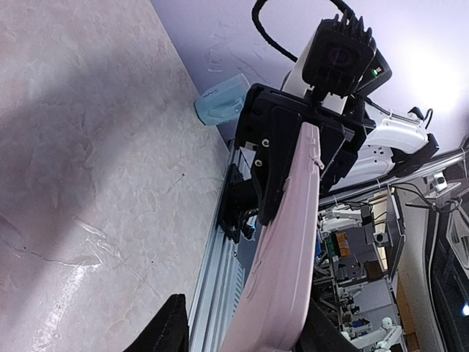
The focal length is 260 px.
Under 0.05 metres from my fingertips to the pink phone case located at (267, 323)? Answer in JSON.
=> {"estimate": true}
